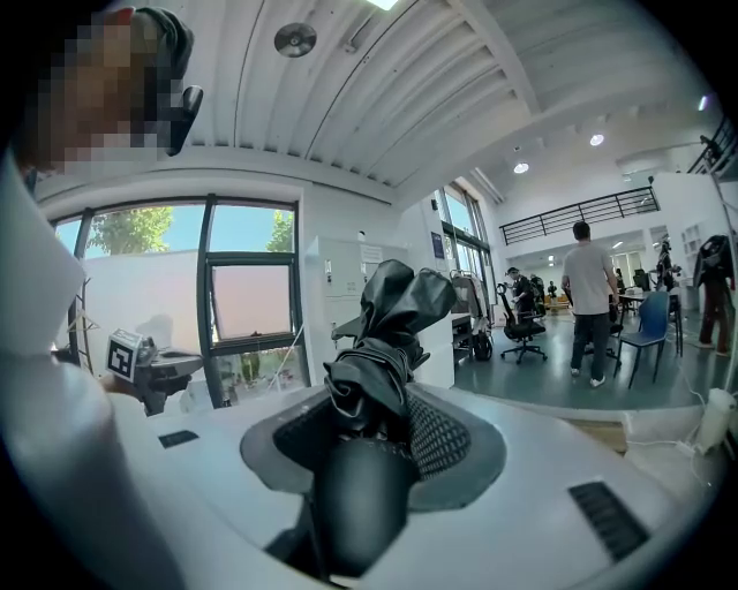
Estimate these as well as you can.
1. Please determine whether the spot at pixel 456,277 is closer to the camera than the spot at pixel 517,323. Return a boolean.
false
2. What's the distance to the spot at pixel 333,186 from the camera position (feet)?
about 6.0 feet
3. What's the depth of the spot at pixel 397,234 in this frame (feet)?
about 7.8 feet
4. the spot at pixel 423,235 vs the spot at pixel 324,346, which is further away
the spot at pixel 423,235
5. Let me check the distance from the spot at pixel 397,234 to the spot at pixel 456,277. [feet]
about 4.8 feet
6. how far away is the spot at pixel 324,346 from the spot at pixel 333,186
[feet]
about 5.8 feet
